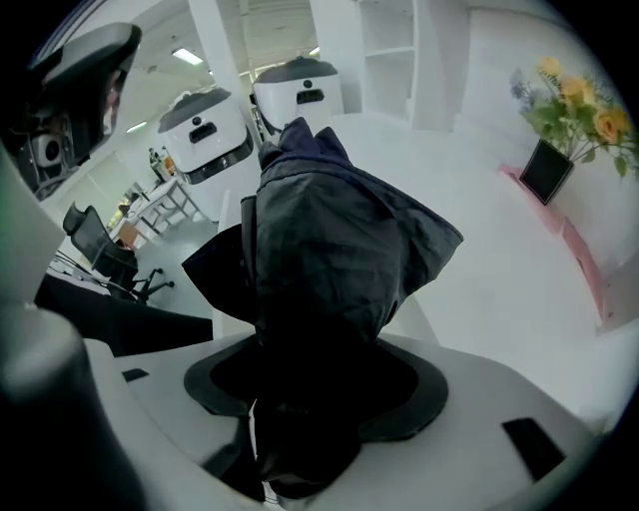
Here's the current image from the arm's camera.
Operator: Tell me the distance from the viewpoint to the point at (344, 138).
Robot: 30.7 cm.
Operator: Tell me the distance from the viewpoint to the point at (202, 190).
Robot: 67.8 cm.
Operator: Tell me the distance from the viewpoint to the point at (427, 154).
Robot: 23.7 cm.
Operator: Tell me the distance from the viewpoint to the point at (359, 135).
Robot: 31.4 cm.
Operator: Tell me the distance from the viewpoint to the point at (424, 143).
Robot: 27.1 cm.
Operator: Tell me the distance from the viewpoint to the point at (353, 146).
Robot: 27.3 cm.
Operator: In this picture, how far from the camera is the point at (229, 139)?
Robot: 52.4 cm.
